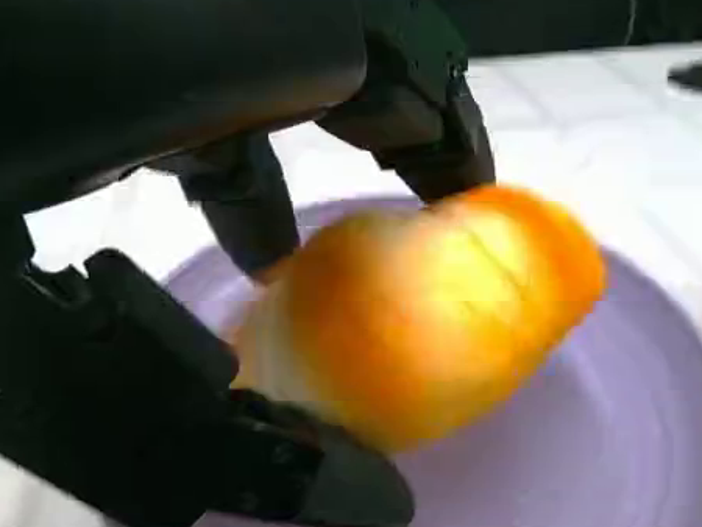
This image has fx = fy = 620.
| pixel (609, 44) depth (millimeters) | 491 |
| pixel (673, 88) rearward offset from pixel (27, 484) (millimeters) | 232 |
| pixel (588, 22) vs pixel (312, 178) nearer camera | pixel (312, 178) |
| camera-to-pixel (576, 45) distance (millimeters) | 488 |
| pixel (688, 16) camera distance (millimeters) | 487 |
| Euclidean distance pixel (576, 45) to pixel (609, 44) (millimeters) | 29 |
